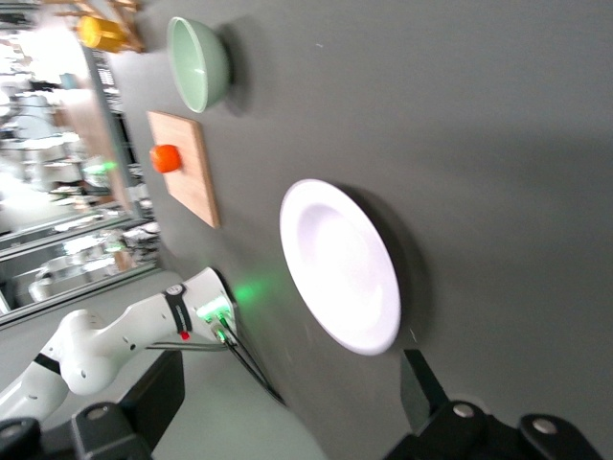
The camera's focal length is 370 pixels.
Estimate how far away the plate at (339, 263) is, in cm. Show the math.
True size ≈ 21.8 cm
Opposite edges: (299, 182), (383, 351)
Size in pixels = sqrt((383 - 299)^2 + (351 - 182)^2) = 189 px
Distance = focal length * true size / size in pixels = 370 * 21.8 / 189 = 42.7 cm
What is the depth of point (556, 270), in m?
0.263
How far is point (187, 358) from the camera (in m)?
1.039
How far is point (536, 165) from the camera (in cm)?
25.1
